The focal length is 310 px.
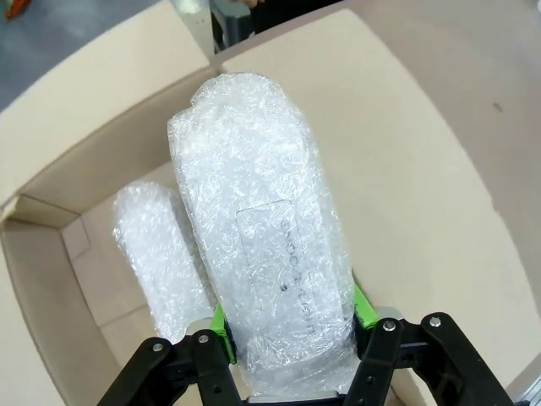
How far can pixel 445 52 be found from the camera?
33.4 cm

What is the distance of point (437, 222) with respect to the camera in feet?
0.606

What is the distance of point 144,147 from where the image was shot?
10.40 inches

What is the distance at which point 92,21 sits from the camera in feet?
4.794

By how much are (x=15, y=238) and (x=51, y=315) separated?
0.080 m

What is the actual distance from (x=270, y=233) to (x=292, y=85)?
0.135 metres

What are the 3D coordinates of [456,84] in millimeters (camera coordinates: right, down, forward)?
(244, -159, 324)

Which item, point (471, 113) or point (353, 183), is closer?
point (353, 183)

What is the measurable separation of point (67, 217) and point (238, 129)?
28.1 cm

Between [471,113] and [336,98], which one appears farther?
[471,113]

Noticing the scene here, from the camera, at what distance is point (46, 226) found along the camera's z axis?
0.905 feet

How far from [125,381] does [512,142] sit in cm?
45.6

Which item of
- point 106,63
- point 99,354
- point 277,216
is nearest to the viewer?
point 277,216

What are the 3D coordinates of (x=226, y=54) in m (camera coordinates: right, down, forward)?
(-0.052, -0.185, 0.339)

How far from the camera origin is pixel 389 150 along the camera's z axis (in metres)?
0.195

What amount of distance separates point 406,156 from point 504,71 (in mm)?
336

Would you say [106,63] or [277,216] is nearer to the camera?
[277,216]

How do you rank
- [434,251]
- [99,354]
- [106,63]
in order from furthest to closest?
[99,354], [106,63], [434,251]

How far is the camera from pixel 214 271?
116 mm

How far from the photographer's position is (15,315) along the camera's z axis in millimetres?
182

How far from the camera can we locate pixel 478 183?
0.613ft

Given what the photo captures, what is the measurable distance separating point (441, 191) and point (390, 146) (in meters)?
0.048

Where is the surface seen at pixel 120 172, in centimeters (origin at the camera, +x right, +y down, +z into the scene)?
(-14.9, -3.3, 27.9)
